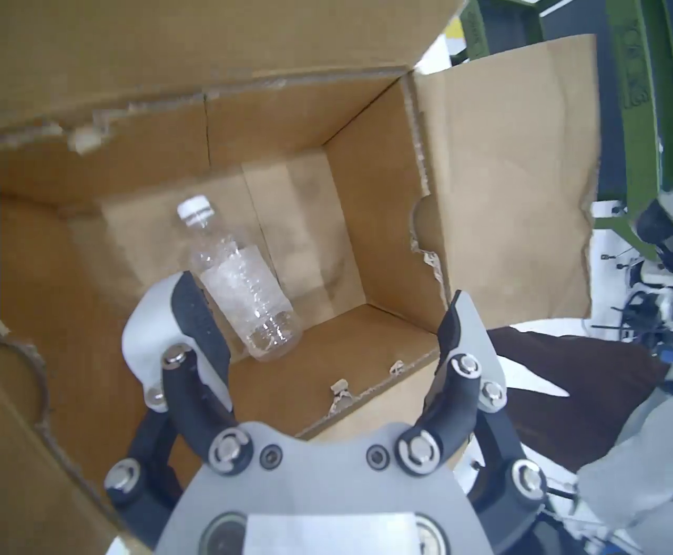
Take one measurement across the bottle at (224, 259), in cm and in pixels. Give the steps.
Real span ~ 18.9 cm
Edges: (184, 201), (288, 350)
Span in the image = sqrt((288 - 184)**2 + (350 - 201)**2) = 182 px
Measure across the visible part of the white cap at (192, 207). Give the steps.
Real span ~ 3.1 cm
Edges: (178, 212), (209, 202)
Span in the image = sqrt((209 - 178)**2 + (212 - 202)**2) = 33 px
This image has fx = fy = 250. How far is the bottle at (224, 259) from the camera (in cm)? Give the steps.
Depth = focal length * real span / span in the image = 250 * 18.9 / 182 = 26.0 cm
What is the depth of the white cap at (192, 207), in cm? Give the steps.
Depth = focal length * real span / span in the image = 250 * 3.1 / 33 = 23.5 cm
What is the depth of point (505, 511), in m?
0.055
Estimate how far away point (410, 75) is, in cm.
18.1
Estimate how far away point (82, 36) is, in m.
0.082
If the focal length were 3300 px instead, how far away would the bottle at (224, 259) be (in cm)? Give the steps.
Depth = focal length * real span / span in the image = 3300 * 18.9 / 182 = 342.7 cm
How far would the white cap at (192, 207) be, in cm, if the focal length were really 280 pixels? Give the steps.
Depth = focal length * real span / span in the image = 280 * 3.1 / 33 = 26.3 cm
